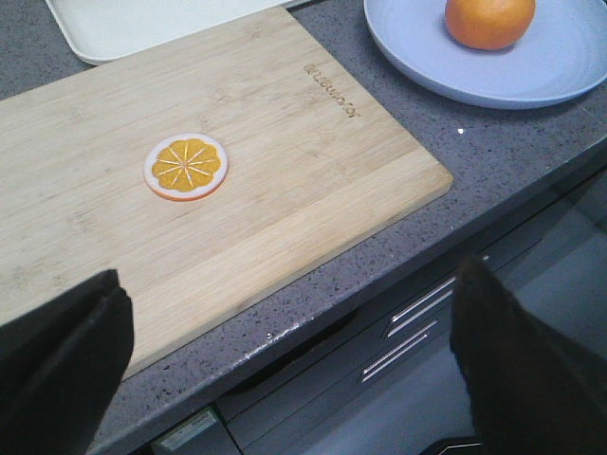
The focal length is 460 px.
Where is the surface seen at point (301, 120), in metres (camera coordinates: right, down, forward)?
(-0.002, -0.066, 0.360)

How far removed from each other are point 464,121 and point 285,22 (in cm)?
18.4

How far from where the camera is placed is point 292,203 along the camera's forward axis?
0.318m

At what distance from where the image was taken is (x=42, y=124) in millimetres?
346

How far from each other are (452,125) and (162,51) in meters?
0.252

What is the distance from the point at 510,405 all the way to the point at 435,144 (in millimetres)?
310

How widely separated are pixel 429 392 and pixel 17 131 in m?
1.024

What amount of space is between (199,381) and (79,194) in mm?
149

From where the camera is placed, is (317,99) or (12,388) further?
(317,99)

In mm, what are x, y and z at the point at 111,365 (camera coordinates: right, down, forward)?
(-38, 31, 92)

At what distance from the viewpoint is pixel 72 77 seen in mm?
375

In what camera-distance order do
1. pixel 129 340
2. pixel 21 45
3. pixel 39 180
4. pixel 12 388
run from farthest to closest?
1. pixel 21 45
2. pixel 39 180
3. pixel 129 340
4. pixel 12 388

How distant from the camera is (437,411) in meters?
1.072

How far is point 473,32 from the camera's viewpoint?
0.403 metres

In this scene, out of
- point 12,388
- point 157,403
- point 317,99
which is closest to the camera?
point 12,388

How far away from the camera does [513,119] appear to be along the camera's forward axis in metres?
0.391

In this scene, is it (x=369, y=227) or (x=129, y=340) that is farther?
(x=369, y=227)

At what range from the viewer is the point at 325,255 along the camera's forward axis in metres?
0.301

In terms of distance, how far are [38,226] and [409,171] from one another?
25.2cm

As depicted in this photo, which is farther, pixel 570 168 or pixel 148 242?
pixel 570 168

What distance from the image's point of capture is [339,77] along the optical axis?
388 mm

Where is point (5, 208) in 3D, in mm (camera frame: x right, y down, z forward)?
(-195, 1, 306)

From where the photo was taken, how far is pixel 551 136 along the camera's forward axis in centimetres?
38.1
